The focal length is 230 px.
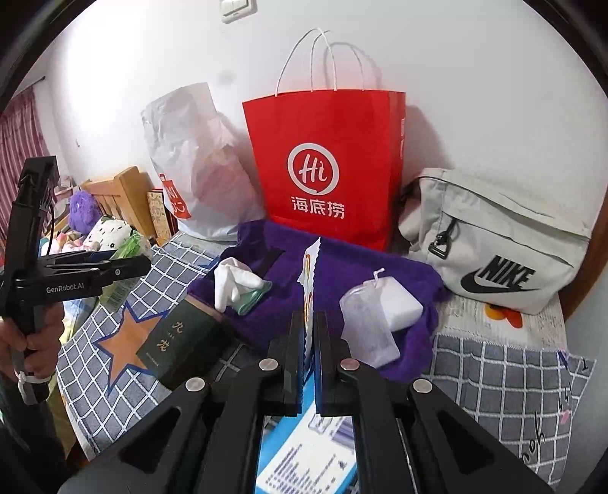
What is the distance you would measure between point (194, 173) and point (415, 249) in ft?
1.292

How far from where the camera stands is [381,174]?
28.9cm

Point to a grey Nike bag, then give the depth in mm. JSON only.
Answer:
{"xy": [502, 243], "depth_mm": 238}

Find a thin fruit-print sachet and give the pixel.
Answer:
(310,274)

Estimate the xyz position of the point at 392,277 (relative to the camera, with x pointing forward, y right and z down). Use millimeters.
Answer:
(319, 119, 27)

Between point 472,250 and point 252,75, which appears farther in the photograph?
point 252,75

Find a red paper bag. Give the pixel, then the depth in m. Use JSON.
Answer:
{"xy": [327, 163], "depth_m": 0.313}

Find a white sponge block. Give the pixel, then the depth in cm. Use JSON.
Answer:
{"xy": [399, 300], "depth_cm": 26.7}

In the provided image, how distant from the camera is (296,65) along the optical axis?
0.322m

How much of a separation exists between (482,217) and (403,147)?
0.595 ft

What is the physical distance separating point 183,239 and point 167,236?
438mm

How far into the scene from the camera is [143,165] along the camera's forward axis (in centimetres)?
73.3

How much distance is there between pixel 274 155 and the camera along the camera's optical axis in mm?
345

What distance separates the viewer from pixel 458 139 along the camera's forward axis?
0.295 m

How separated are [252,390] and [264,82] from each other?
50.1cm

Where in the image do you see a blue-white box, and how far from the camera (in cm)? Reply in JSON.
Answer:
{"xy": [304, 448], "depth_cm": 15.4}

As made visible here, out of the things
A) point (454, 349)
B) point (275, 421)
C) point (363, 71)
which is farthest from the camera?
point (363, 71)

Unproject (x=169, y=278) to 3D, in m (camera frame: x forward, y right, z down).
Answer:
(0.416, -0.285, 0.040)

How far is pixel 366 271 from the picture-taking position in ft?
1.205

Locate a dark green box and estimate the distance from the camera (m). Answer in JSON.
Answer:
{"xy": [182, 342], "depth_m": 0.241}

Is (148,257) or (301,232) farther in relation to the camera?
(301,232)

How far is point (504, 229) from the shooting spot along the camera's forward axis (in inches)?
9.16

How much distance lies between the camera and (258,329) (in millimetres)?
312
